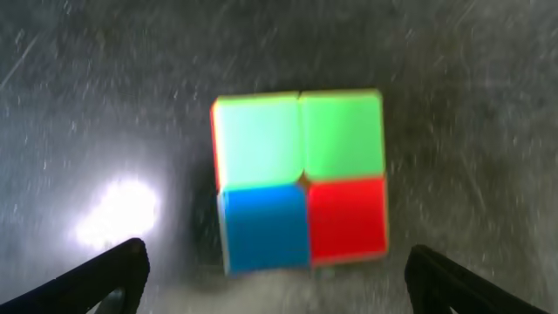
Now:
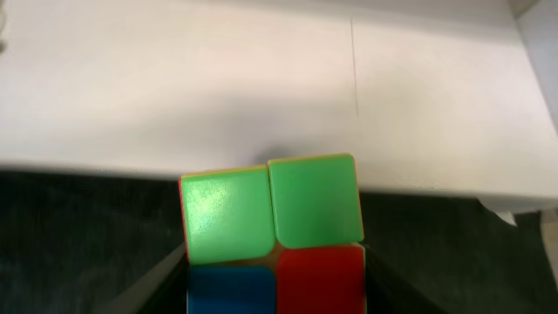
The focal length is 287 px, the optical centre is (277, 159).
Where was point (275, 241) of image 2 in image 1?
moved
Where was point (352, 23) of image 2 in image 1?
out of view
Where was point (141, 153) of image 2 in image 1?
out of view
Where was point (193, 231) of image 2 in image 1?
moved
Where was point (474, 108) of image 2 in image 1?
out of view
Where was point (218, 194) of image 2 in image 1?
moved
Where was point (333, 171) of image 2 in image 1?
moved
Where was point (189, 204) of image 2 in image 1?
moved
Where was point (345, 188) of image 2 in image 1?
moved
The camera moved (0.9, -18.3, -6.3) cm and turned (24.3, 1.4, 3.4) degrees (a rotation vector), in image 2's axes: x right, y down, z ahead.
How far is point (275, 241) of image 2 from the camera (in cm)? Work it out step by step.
Match in image 1: it moved, so can't triangulate
Depth ≈ 8.4 cm
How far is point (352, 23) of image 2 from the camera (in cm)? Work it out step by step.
Match in image 1: out of view, so can't triangulate
Depth ≈ 24.0 cm
